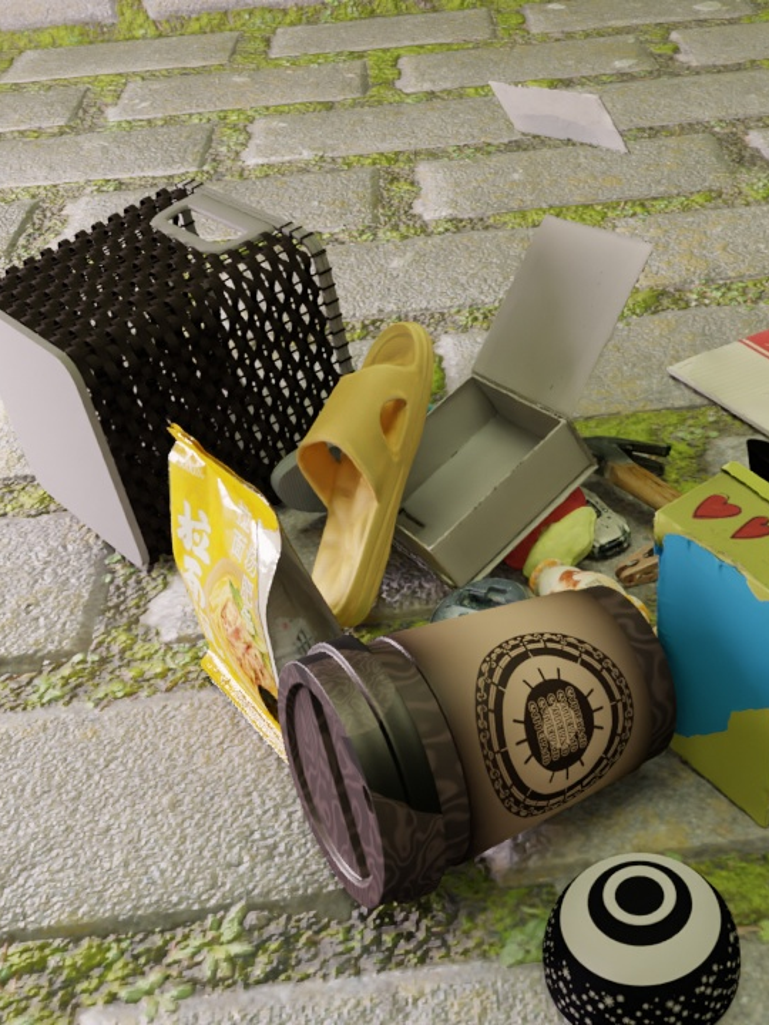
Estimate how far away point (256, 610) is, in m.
0.91
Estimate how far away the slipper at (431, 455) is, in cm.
122.5
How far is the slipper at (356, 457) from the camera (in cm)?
107.9
